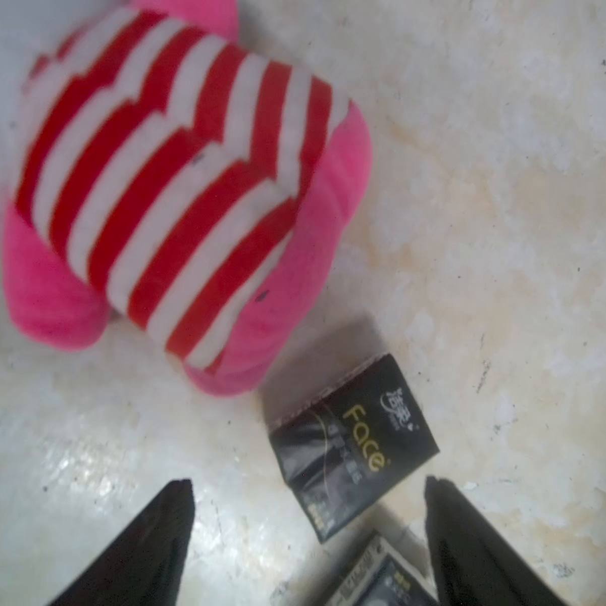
[request] For this frame, decide whether the end effector is aligned with the black packet at 359,440 to within 16 millimeters. Reply YES or NO.
[reply] NO.
[request] how far forward must the claw go to be level with the black packet at 359,440
[mm]
[reply] 37 millimeters.
